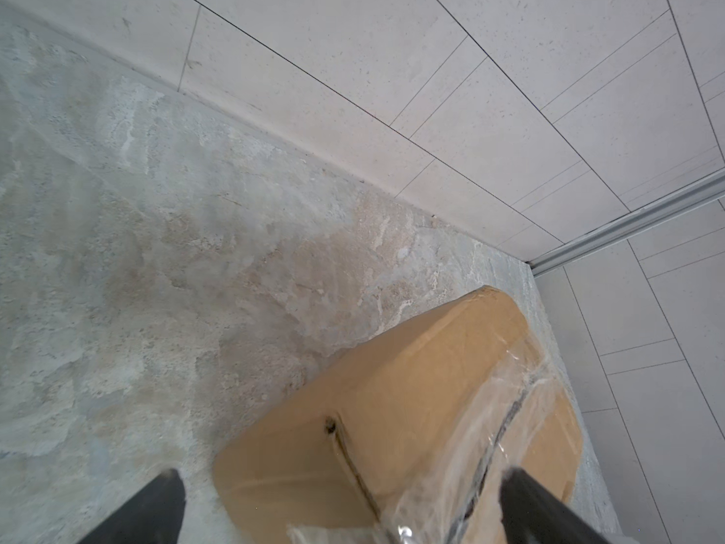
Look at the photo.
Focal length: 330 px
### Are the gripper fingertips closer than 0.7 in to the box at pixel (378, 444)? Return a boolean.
False

